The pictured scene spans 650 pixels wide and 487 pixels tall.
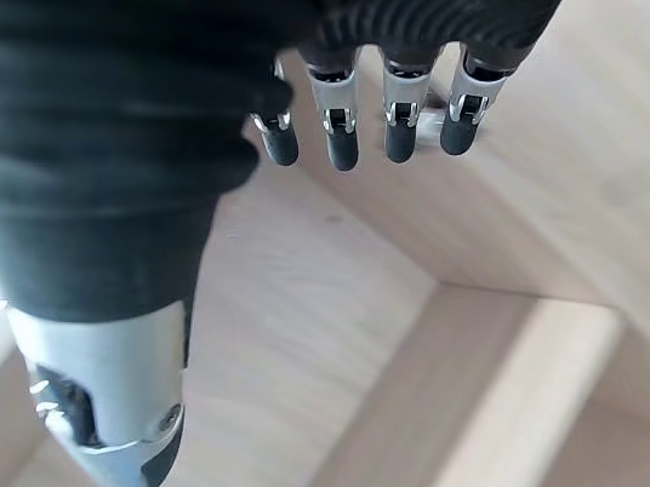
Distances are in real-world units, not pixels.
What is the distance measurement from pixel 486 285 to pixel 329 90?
43.2 centimetres

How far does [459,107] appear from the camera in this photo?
146mm

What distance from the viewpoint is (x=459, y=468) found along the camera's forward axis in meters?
0.381

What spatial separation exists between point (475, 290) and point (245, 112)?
532 millimetres

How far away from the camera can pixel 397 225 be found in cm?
52.1

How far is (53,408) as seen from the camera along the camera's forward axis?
0.084 metres

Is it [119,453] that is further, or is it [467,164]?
[467,164]

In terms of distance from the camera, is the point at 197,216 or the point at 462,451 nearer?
the point at 197,216

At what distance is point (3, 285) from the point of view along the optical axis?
0.066 meters

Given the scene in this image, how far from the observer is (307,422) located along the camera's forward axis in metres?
0.596

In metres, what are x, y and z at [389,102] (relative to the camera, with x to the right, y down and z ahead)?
(0.026, -0.056, 0.152)

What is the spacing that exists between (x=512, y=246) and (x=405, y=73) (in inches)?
12.36

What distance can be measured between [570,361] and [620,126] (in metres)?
0.227

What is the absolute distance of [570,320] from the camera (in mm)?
390

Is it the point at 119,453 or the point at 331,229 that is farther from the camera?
the point at 331,229

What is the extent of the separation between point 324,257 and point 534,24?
492 millimetres

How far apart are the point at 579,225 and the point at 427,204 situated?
0.493ft

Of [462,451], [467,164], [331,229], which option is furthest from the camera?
[331,229]

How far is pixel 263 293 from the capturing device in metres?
0.543

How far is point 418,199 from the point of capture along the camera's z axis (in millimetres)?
429

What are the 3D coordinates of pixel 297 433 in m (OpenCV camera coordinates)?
(-0.043, 0.294, 0.594)

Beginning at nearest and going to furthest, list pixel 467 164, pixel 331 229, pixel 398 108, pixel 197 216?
pixel 197 216 → pixel 398 108 → pixel 467 164 → pixel 331 229

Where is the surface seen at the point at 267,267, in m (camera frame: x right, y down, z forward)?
(-0.082, 0.034, 0.537)
